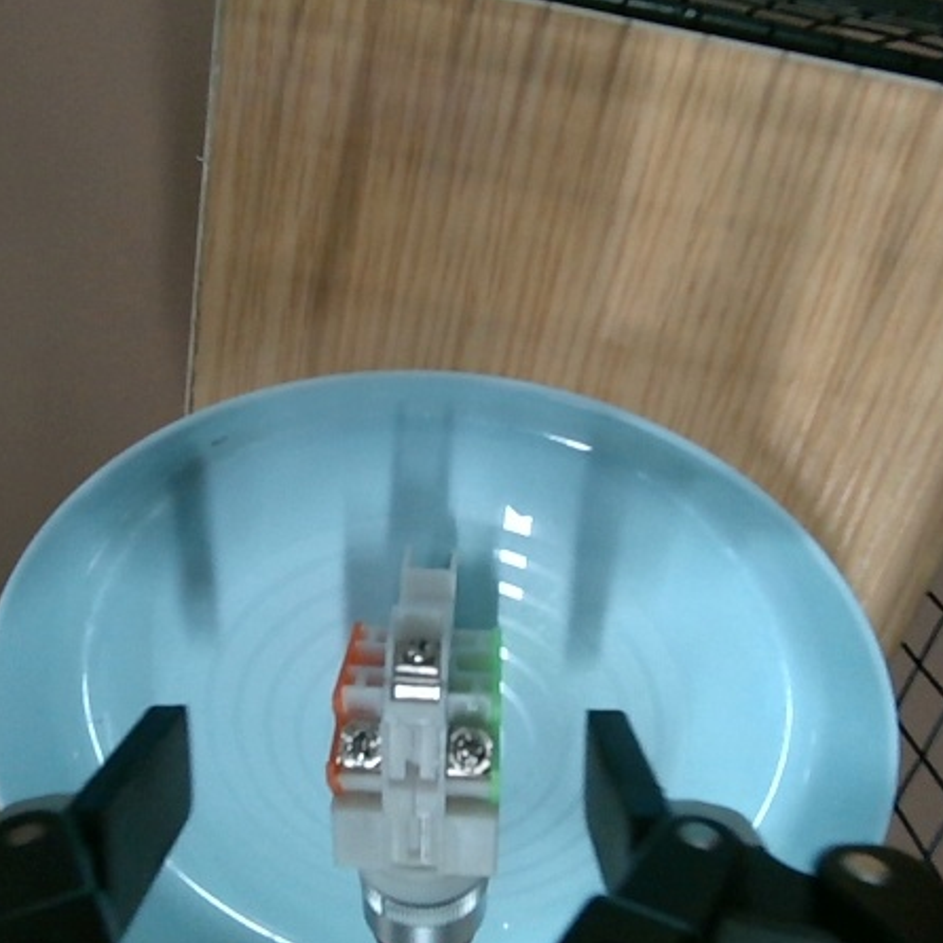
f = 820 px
can u tell if the plate at pixel (204, 576) is left or right of gripper Answer: left
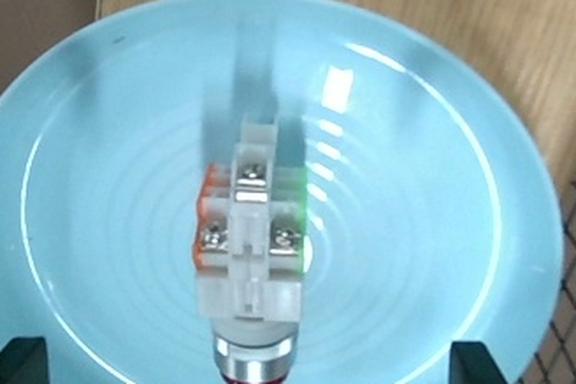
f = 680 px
can u tell if the plate at pixel (432, 235) is left or right of gripper Answer: right
